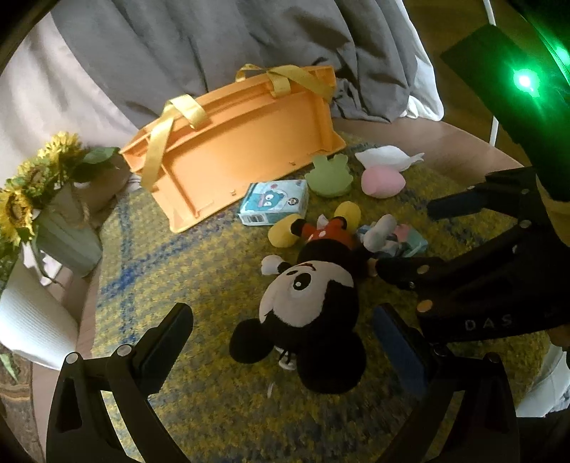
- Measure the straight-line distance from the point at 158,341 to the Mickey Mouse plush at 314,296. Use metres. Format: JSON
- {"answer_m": 0.081}
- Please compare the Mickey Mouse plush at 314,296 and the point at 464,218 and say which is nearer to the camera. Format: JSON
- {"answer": "Mickey Mouse plush at 314,296"}
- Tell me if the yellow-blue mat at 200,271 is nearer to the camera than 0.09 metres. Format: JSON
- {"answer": false}
